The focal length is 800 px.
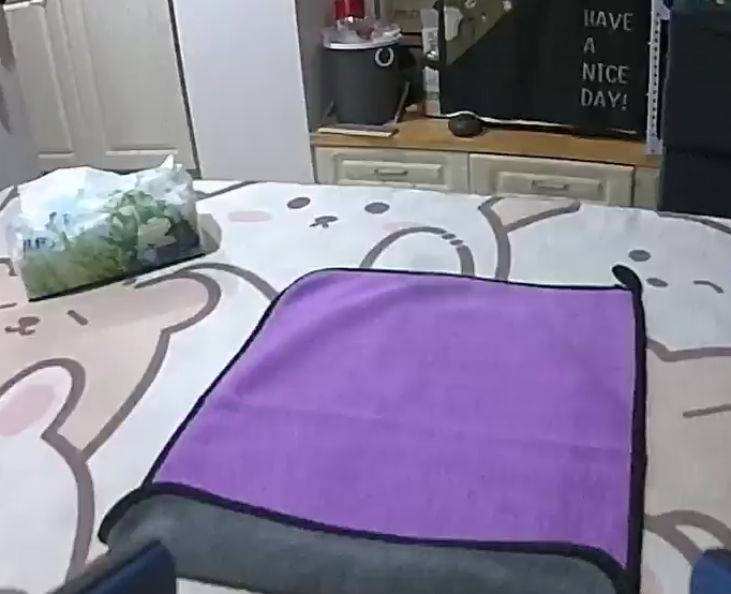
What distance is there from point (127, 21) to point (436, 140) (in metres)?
1.14

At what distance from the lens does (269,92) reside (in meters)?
2.48

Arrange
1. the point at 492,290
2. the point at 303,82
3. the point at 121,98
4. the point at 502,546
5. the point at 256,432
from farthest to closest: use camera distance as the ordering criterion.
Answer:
1. the point at 121,98
2. the point at 303,82
3. the point at 492,290
4. the point at 256,432
5. the point at 502,546

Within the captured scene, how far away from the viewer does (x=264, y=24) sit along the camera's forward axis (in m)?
2.36

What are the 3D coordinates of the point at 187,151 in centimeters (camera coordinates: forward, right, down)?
(273.8, -63.0, -51.5)

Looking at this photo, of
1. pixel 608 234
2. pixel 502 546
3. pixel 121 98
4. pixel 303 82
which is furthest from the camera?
pixel 121 98

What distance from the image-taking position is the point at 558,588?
370 millimetres

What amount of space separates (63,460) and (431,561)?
10.83 inches

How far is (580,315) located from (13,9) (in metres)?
2.74

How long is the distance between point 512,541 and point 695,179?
42.95 inches

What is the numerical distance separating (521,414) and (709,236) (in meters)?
0.32

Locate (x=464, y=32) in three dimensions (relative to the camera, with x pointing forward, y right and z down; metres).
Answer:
(2.281, 0.283, -0.792)

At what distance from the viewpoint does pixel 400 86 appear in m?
2.50

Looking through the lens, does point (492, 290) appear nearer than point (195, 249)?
Yes

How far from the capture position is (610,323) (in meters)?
0.59

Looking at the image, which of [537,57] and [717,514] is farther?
[537,57]

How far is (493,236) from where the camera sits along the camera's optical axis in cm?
73.1

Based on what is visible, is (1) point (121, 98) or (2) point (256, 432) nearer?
(2) point (256, 432)

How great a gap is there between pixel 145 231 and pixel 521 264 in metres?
0.34

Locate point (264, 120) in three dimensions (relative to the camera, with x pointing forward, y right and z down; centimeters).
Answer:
(254.1, -33.2, -57.3)

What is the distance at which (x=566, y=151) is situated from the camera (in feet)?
7.44

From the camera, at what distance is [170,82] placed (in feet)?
8.55

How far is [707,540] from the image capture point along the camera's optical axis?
1.326ft
